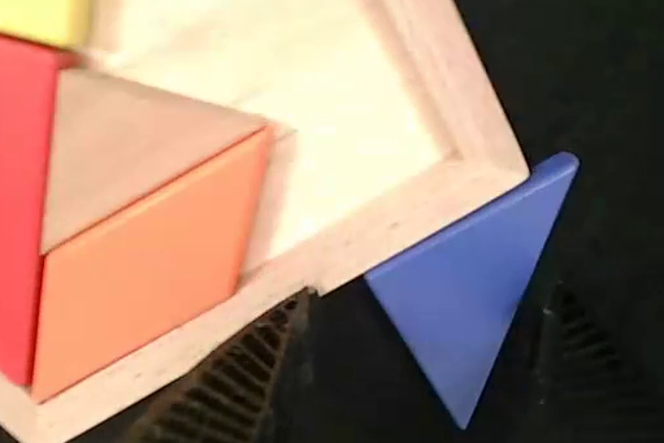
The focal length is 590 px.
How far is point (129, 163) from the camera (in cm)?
11.3
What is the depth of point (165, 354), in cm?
12.6
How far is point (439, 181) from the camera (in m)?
0.120
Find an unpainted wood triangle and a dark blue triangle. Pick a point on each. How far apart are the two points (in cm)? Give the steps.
Unpainted wood triangle: at (130, 147), depth ≈ 11.2 cm
Dark blue triangle: at (468, 277), depth ≈ 12.5 cm
Offset across the image ≈ 7.1 cm
Depth offset = 12.5 - 11.2 = 1.3 cm
Straight-line distance = √(offset across the image² + depth offset²) = √(7.1² + 1.3²) = 7.2 cm
